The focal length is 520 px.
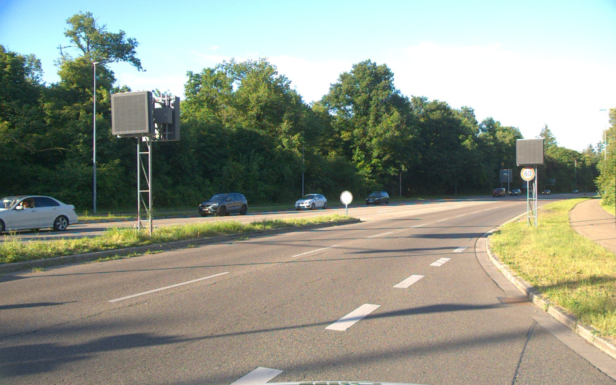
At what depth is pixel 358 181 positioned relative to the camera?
256ft

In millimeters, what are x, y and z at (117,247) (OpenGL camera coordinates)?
(-4630, -1302, -12242)

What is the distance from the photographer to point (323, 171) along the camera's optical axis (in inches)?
2673

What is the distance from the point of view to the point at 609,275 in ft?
30.1

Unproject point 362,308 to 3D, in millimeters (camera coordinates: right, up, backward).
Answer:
(654, -1514, -6898)

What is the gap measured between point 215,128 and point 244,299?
48.0m

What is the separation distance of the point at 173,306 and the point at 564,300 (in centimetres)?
535

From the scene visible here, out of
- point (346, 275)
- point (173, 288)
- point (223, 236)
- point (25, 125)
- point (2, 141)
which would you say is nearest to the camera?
point (173, 288)

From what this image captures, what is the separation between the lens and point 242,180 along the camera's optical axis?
5262cm

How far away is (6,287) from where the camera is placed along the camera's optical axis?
8.13m

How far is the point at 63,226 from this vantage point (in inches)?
832

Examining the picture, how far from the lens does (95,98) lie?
44237 mm

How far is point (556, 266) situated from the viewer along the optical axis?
10215 millimetres

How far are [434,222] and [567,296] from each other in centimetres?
1820

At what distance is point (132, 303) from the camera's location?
23.0 feet

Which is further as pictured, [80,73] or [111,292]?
[80,73]

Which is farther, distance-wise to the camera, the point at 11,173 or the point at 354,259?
the point at 11,173

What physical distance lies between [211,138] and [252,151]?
4567 millimetres

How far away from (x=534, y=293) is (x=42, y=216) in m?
18.6

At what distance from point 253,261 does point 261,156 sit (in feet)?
153

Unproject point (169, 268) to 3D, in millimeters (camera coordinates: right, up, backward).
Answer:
(-2853, -1498, -10276)

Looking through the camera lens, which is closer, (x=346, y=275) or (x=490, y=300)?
(x=490, y=300)

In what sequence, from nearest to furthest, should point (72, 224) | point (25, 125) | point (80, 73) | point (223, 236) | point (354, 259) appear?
point (354, 259) → point (223, 236) → point (72, 224) → point (25, 125) → point (80, 73)
